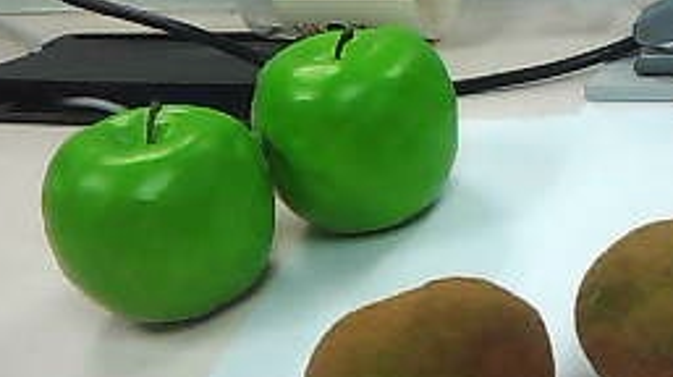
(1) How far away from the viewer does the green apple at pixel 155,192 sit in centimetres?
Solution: 40.2 cm.
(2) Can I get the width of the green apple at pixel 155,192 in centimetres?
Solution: 7.9 cm.
